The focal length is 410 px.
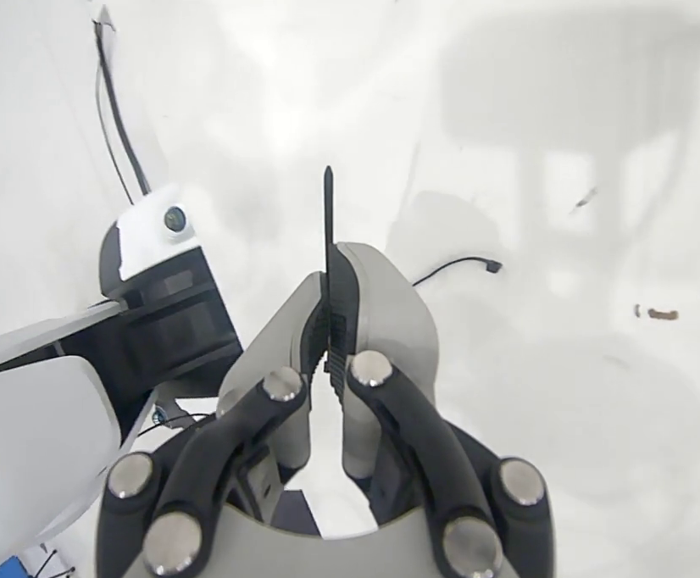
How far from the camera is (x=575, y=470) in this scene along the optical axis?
0.568ft

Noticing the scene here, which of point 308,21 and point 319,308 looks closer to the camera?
point 319,308

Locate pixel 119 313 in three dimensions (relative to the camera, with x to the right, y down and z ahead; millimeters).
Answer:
(-475, 52, 818)

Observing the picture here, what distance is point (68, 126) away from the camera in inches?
56.87

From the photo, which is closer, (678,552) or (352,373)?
(352,373)

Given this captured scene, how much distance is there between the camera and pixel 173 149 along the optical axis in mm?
225

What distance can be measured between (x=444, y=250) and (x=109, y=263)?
970 mm

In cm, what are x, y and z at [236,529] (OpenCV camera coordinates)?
(-1.7, 3.8, 6.4)

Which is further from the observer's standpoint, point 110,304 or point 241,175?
point 110,304

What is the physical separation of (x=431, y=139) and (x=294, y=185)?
0.069 meters

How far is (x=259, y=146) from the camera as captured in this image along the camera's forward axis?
0.640ft

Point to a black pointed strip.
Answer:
(325,207)

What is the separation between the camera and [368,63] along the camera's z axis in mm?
156

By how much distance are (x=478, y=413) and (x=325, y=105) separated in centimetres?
15.1

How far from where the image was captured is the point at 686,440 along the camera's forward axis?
14.8 cm

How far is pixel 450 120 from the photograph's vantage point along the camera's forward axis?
149 millimetres

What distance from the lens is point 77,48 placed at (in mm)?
1281
